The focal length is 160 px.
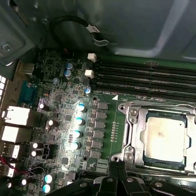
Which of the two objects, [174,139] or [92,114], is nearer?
[174,139]

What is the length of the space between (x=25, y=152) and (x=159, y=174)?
14.4cm

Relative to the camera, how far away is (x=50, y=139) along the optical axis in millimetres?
180

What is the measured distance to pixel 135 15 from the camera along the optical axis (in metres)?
0.137

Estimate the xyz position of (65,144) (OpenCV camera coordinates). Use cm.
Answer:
(-3.5, 5.1, 17.7)

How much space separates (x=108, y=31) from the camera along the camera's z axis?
16.4 centimetres

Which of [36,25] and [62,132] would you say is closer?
[36,25]

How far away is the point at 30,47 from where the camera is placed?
15.3 cm

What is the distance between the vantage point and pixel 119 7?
132 mm

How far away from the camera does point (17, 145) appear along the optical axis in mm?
167

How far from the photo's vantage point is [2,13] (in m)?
0.114

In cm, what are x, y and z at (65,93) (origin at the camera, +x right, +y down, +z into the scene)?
(-3.8, -0.5, 19.1)

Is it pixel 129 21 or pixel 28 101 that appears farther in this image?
pixel 28 101

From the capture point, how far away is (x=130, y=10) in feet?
0.437

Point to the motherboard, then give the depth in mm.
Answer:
[68, 122], 183 mm

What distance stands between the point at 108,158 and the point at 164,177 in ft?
0.194

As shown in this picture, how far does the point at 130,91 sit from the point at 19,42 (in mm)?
119

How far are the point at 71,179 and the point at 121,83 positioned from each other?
0.112 m
